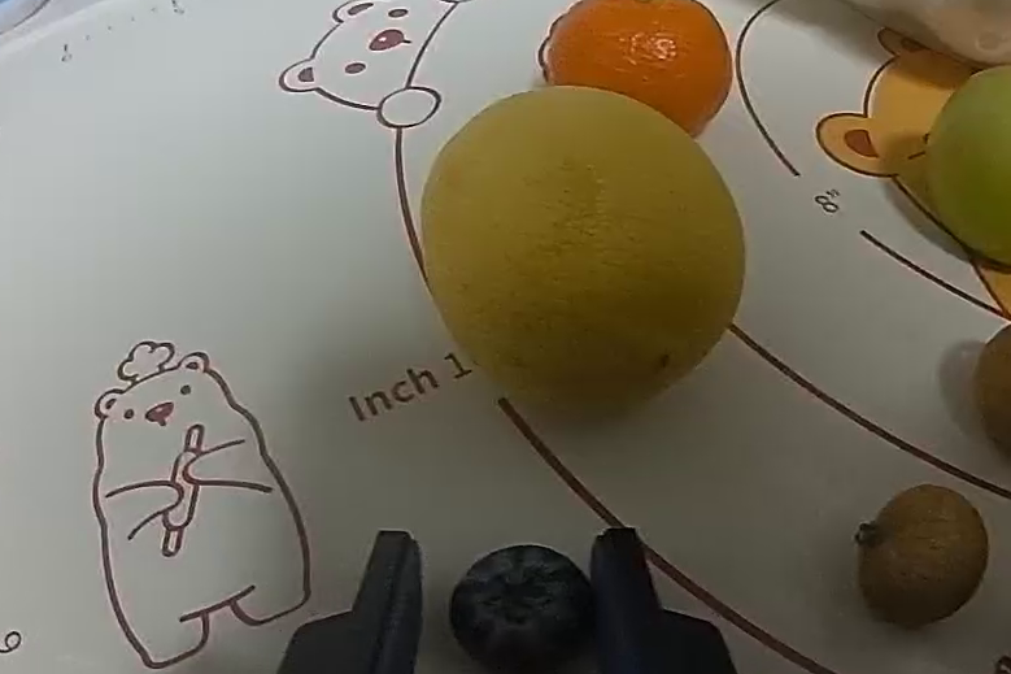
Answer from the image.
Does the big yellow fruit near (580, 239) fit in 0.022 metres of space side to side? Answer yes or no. no
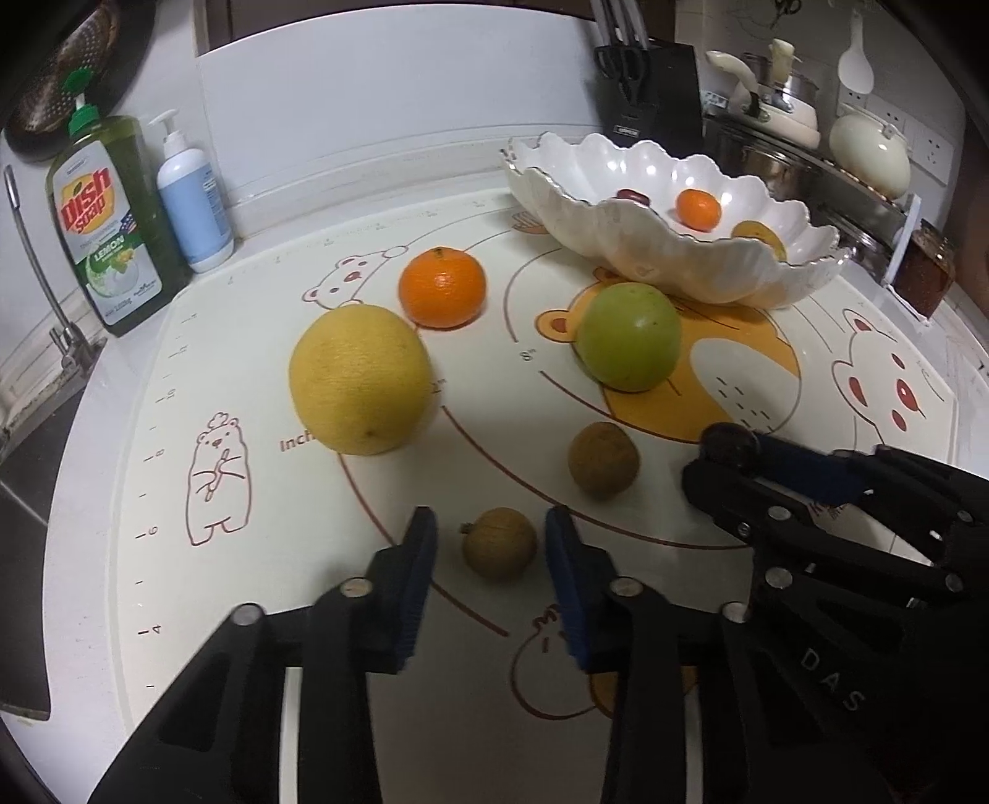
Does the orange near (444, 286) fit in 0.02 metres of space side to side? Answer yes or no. no
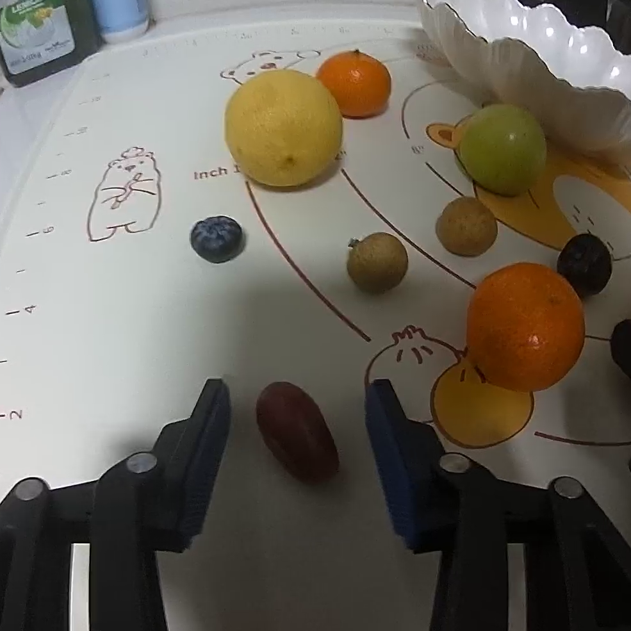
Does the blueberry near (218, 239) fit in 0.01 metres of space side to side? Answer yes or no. no
